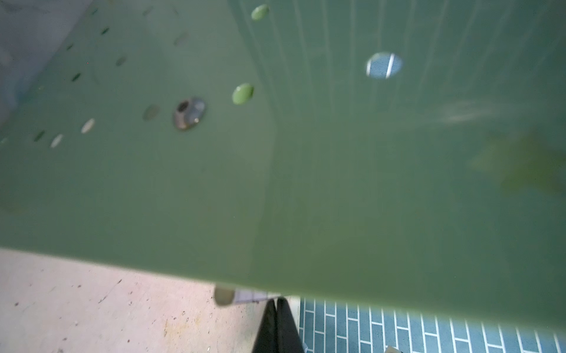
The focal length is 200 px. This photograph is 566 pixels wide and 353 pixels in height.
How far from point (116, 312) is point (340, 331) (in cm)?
82.1

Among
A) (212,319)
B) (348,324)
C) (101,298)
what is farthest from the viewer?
(348,324)

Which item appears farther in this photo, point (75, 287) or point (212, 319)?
point (212, 319)

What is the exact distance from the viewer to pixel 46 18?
112mm

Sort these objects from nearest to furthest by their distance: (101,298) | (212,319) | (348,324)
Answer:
(101,298) < (212,319) < (348,324)

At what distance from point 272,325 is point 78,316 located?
134 millimetres

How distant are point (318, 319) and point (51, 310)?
2.778 feet

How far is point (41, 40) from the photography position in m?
0.109

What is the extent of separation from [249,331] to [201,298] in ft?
0.555

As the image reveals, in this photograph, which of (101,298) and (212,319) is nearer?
(101,298)

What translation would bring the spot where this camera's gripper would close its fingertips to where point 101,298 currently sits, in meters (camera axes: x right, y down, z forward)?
(-0.118, 0.016, 0.042)

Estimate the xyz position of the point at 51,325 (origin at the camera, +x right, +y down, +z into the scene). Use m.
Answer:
(-0.127, 0.070, 0.112)

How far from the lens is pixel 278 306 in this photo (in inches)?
3.33

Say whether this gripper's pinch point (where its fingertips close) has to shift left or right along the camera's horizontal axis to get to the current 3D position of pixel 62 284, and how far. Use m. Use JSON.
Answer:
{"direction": "left", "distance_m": 0.125}

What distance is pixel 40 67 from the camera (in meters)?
0.109

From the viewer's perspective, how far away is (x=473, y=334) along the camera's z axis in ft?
2.084

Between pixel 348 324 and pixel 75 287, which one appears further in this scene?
pixel 348 324

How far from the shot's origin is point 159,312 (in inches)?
7.02

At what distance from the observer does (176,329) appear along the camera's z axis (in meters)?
0.197

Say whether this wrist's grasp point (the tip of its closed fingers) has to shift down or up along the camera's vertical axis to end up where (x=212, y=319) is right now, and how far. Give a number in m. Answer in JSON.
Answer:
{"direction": "down", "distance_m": 0.099}

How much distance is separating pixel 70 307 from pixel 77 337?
0.75 inches

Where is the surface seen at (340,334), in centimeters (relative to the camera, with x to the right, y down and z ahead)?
(24.8, 50.1, 75.2)

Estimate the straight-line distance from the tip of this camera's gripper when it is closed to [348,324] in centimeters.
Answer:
82.7

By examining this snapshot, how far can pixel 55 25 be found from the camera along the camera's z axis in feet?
0.376

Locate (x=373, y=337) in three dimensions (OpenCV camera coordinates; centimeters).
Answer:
(35.5, 48.8, 71.7)

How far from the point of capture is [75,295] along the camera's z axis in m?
0.122
